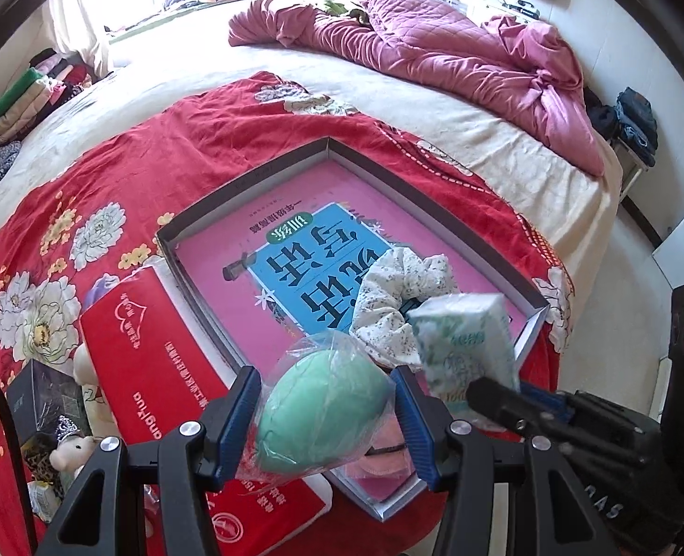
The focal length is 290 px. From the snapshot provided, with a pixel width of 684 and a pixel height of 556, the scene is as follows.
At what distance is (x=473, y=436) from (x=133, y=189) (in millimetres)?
454

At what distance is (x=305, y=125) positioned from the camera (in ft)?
1.183

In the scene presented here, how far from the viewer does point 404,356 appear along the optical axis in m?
0.186

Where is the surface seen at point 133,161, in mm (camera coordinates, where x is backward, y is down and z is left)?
(-359, -204, 344)

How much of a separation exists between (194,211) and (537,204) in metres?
0.440

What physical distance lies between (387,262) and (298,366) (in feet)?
0.516

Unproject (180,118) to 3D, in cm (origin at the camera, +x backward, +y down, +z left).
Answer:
(-40.9, -30.1, 29.0)

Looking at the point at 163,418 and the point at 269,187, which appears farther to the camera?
the point at 269,187

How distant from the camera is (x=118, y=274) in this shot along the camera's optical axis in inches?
9.49

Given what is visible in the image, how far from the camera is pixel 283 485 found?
4.04 inches

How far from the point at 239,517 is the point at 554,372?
11.78 inches

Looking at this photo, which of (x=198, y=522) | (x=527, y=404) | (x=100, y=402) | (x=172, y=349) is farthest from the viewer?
(x=100, y=402)

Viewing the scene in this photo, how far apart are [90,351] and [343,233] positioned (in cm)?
23.5

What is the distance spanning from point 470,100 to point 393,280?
55.1cm

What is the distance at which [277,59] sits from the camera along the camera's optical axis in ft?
2.038

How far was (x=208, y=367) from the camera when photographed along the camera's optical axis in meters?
0.131

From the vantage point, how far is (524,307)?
9.37 inches

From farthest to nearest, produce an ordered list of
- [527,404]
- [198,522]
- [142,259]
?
[142,259] > [527,404] > [198,522]

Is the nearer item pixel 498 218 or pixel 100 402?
pixel 100 402

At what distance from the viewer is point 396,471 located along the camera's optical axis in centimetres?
15.1

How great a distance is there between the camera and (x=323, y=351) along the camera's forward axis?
0.092m

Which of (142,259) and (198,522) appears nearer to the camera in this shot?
(198,522)

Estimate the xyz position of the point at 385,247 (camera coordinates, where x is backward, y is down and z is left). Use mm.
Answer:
(-269, -29, -41)
